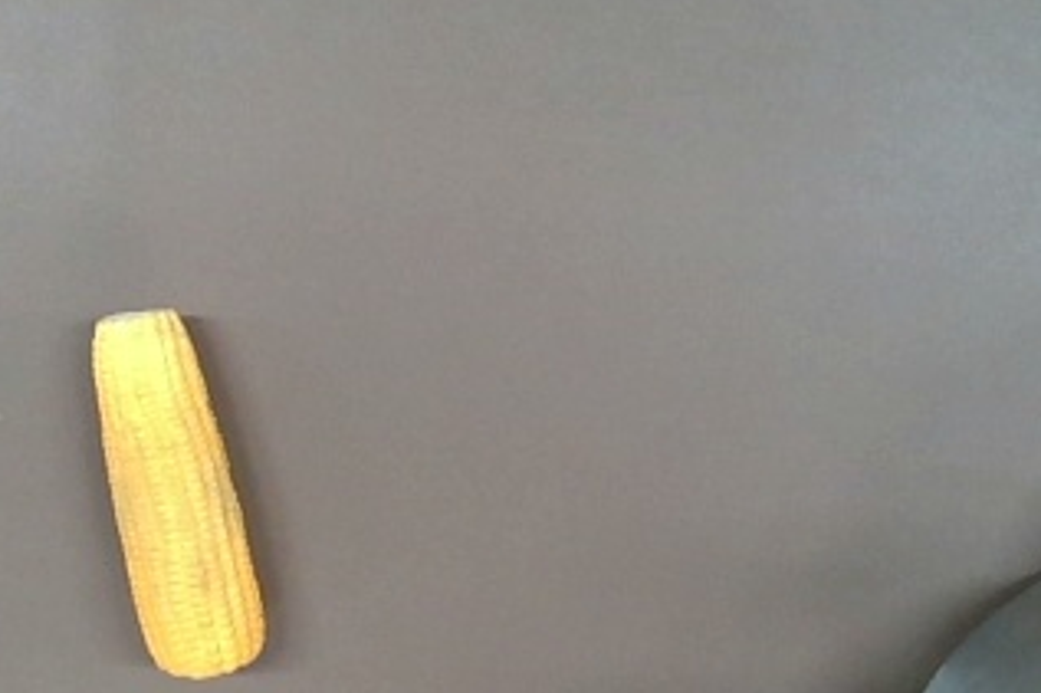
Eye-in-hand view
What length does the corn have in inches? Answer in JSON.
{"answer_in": 6.0}
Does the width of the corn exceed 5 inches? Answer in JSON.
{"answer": false}
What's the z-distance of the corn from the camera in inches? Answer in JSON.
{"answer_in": 20.1}
